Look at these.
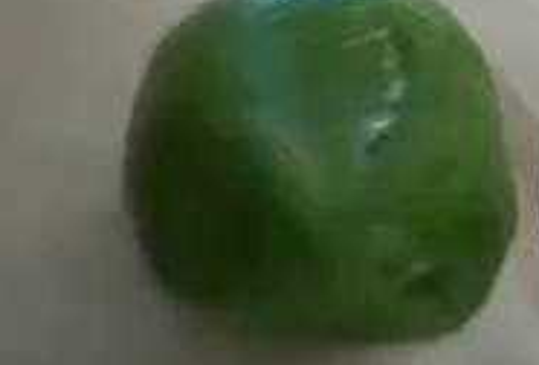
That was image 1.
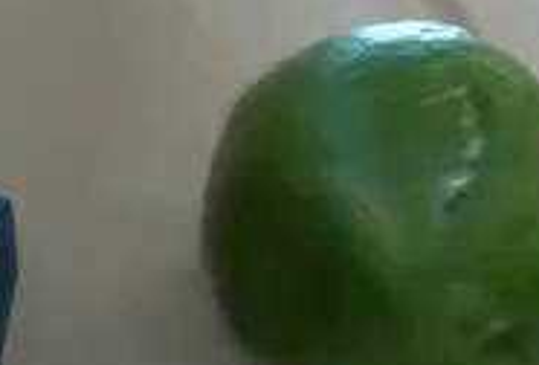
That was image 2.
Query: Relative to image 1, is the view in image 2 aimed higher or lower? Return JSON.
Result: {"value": "higher"}
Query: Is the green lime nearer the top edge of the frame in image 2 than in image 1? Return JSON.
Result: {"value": "no"}
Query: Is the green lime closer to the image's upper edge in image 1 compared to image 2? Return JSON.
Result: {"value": "yes"}
